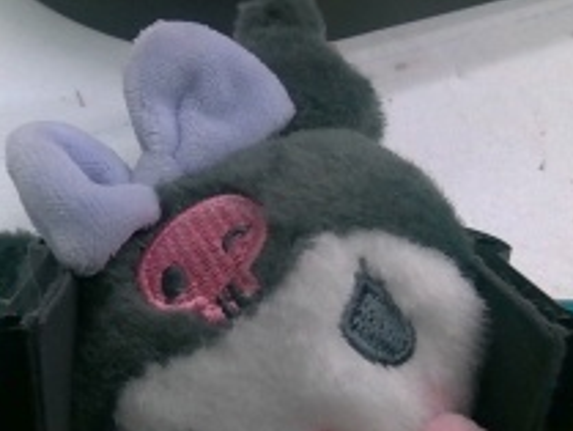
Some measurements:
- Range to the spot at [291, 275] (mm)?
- ~77 mm
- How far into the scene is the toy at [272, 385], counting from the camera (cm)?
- ~7.4 cm
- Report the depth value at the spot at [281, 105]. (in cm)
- ~9.8 cm
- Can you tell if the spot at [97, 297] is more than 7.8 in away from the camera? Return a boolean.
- false
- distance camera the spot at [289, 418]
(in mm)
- ~74 mm
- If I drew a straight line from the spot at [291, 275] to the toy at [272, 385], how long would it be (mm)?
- ~14 mm
